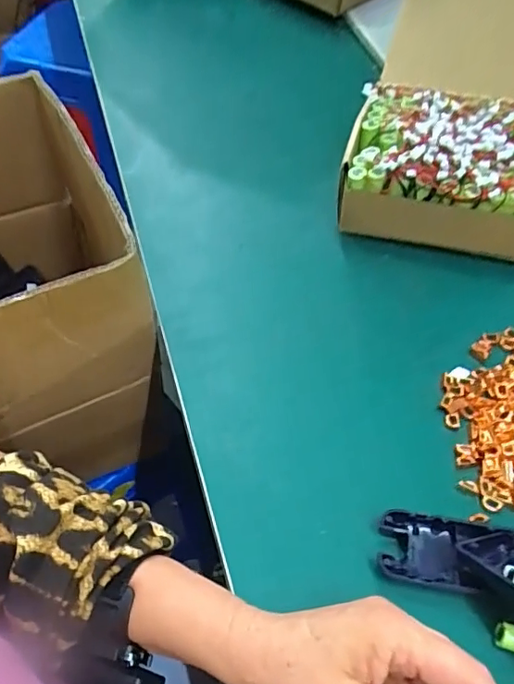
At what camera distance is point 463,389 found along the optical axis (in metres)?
0.404

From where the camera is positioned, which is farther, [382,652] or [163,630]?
[163,630]

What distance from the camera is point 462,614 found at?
30.4cm

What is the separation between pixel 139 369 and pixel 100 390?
3.8cm

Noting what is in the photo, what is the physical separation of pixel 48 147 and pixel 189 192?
0.491 ft

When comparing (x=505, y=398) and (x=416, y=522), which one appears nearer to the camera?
(x=416, y=522)

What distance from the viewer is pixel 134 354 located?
1.470 feet

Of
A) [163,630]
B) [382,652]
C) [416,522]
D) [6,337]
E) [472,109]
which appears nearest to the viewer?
[382,652]

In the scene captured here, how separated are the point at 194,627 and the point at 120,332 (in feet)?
0.788

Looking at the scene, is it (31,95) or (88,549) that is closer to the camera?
(88,549)

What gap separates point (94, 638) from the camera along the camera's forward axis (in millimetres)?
262

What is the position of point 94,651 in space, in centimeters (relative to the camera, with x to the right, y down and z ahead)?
(-9.0, 17.1, 26.2)

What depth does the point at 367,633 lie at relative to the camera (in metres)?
0.231

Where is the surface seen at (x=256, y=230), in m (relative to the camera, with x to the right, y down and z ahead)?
(-0.006, -0.089, 0.510)

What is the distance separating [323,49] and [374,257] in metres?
0.391

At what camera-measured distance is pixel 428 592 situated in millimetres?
311

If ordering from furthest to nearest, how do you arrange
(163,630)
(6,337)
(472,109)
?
(472,109), (6,337), (163,630)

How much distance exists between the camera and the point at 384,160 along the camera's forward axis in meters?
0.473

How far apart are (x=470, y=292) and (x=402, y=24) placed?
0.295 metres

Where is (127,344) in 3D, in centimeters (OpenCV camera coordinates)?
(-10.6, 0.6, 43.4)

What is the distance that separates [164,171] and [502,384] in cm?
36.3

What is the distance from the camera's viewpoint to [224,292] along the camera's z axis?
471 millimetres

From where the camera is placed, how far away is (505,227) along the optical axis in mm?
471
